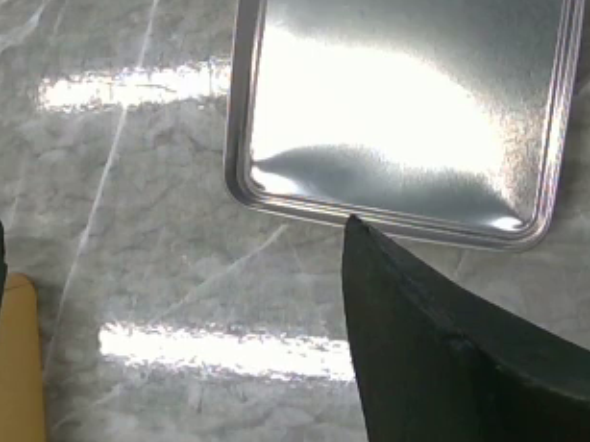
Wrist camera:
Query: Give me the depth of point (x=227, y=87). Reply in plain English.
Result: Point (x=227, y=87) is at a depth of 301 millimeters.
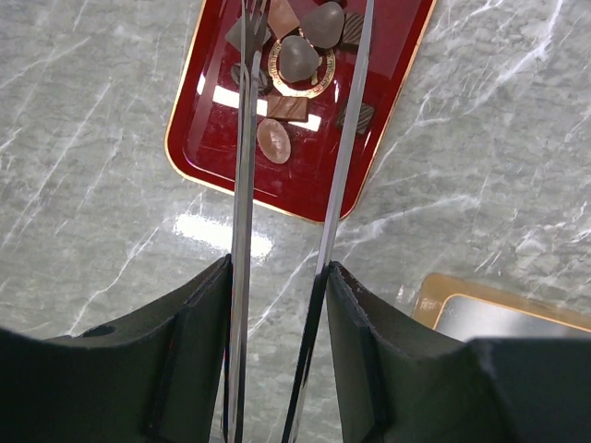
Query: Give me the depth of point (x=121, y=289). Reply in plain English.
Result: Point (x=121, y=289) is at a depth of 347 millimeters.
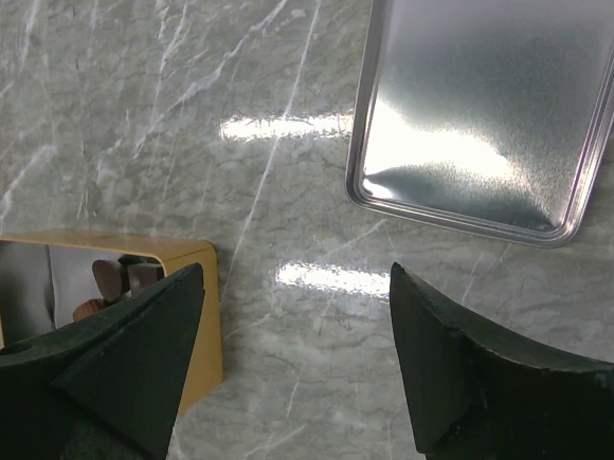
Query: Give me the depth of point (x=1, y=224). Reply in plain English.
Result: Point (x=1, y=224) is at a depth of 407 millimeters.
